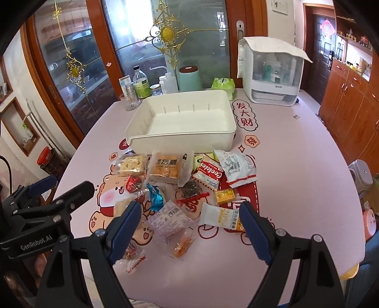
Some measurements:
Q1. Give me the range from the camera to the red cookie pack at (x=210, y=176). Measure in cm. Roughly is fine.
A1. 33

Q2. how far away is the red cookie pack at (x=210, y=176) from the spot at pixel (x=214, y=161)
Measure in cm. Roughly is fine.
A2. 5

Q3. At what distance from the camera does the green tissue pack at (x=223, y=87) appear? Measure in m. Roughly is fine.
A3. 0.55

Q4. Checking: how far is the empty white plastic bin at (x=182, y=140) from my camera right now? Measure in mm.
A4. 370

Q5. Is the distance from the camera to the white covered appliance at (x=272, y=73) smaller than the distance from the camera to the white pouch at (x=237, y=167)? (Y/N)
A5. N

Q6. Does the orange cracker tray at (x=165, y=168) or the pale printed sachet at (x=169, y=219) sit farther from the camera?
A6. orange cracker tray

